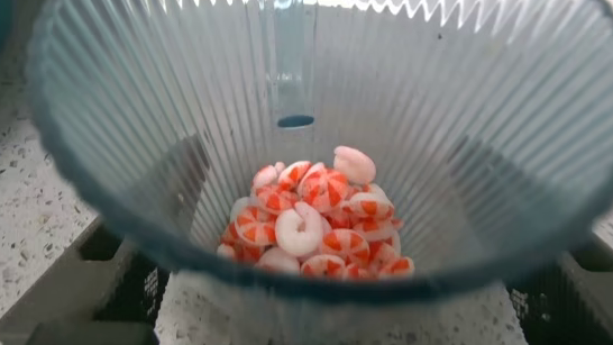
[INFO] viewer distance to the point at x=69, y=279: 7 centimeters
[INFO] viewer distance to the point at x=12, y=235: 14 centimeters
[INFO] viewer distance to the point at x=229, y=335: 12 centimeters
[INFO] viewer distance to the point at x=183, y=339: 12 centimeters
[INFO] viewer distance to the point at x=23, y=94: 18 centimeters
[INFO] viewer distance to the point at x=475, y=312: 13 centimeters
